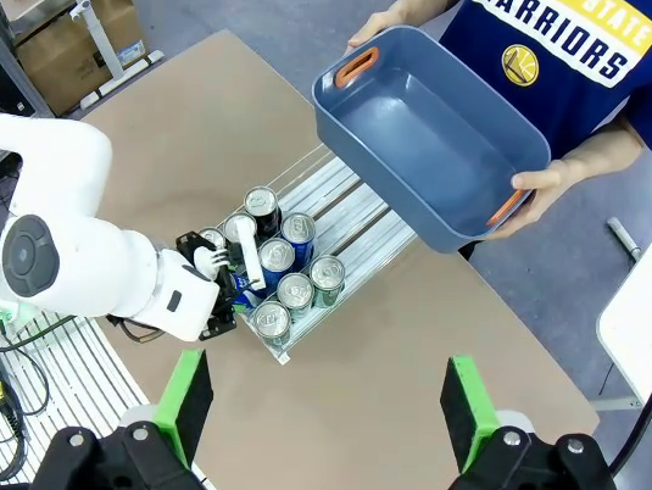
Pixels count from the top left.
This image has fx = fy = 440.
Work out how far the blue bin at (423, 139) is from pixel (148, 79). Close to 25.5 in.
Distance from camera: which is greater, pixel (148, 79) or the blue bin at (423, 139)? Pixel (148, 79), it's more distant.
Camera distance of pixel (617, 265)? About 68.7 in.
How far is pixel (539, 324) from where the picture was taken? I'd estimate 65.1 in.
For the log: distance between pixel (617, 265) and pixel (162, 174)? It comes to 76.5 in.
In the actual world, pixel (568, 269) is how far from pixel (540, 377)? That's roughly 48.2 in.
